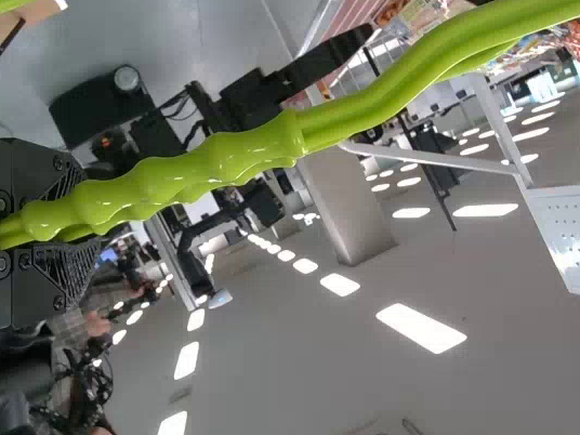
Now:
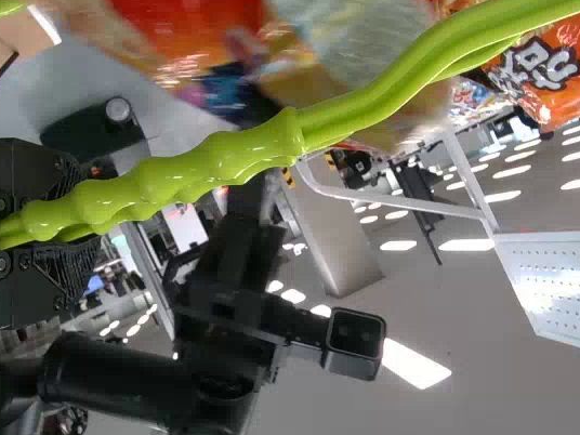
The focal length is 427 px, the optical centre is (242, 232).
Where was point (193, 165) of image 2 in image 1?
moved
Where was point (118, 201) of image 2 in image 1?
moved
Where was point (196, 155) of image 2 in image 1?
moved
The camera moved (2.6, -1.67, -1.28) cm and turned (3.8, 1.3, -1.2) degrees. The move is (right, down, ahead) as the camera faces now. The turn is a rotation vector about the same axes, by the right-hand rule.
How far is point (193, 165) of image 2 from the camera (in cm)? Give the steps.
In image 1: it moved, so can't triangulate
Depth by eye ≈ 12.6 cm
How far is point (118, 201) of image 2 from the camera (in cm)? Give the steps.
In image 1: it moved, so can't triangulate
Depth by eye ≈ 13.0 cm
